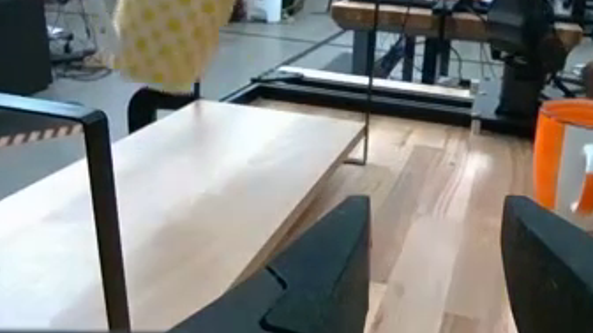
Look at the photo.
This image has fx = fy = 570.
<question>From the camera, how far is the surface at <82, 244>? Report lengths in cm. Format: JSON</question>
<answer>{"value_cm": 38.6}</answer>
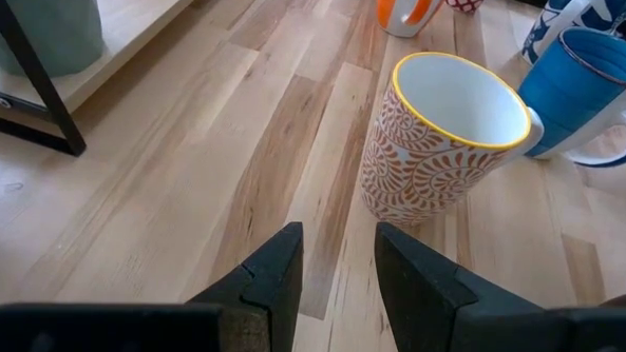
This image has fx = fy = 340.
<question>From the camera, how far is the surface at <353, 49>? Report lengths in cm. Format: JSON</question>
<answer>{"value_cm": 40.9}</answer>
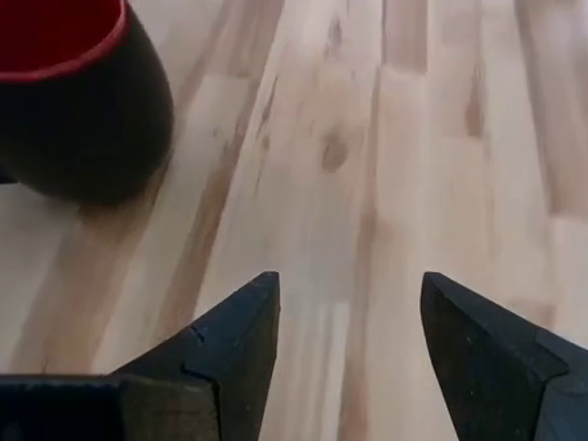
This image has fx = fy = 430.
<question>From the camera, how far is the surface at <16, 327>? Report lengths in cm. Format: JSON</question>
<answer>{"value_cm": 23.9}</answer>
